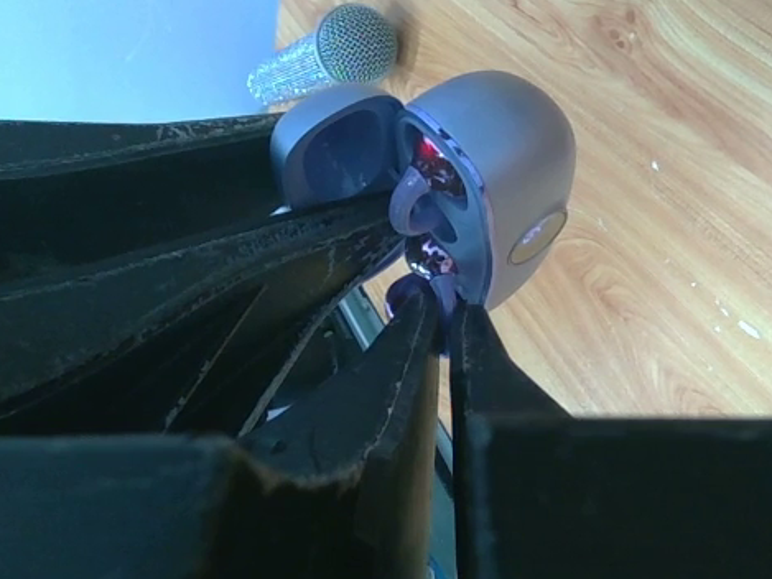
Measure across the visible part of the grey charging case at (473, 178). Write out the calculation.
Real size ≈ 5.3 cm
Endpoints: (313, 94), (563, 226)
Size in the image = √((563 - 313)² + (226 - 94)²) = 283 px
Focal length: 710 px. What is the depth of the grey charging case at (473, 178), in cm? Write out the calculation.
Distance from the camera = focal length · real size / size in the image = 710 · 5.3 / 283 = 13.3 cm
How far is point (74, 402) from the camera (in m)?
0.10
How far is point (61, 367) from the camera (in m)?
0.09
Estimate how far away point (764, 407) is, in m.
0.24
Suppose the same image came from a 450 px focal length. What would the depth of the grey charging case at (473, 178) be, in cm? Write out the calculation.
Distance from the camera = focal length · real size / size in the image = 450 · 5.3 / 283 = 8.4 cm
